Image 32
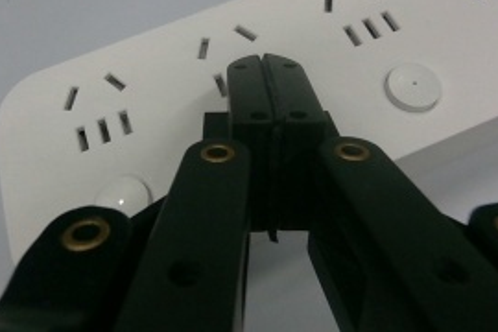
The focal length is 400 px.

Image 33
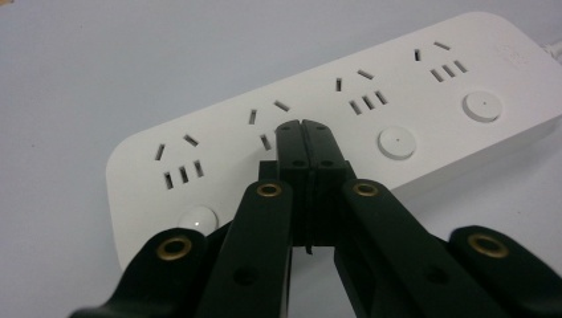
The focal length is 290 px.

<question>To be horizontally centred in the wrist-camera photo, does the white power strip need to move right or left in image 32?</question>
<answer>left</answer>
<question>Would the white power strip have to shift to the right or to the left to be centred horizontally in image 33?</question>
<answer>left</answer>
